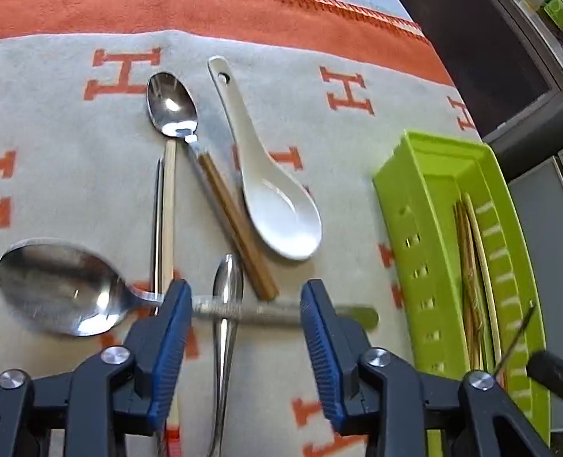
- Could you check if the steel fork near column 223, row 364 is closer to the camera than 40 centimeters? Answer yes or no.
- yes
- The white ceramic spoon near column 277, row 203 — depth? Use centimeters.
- 20.1 centimeters
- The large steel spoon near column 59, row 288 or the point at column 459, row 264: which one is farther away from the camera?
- the point at column 459, row 264
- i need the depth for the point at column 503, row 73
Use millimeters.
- 562 millimeters
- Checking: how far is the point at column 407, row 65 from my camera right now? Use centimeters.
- 33.5 centimeters
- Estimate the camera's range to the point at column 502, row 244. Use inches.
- 10.0 inches
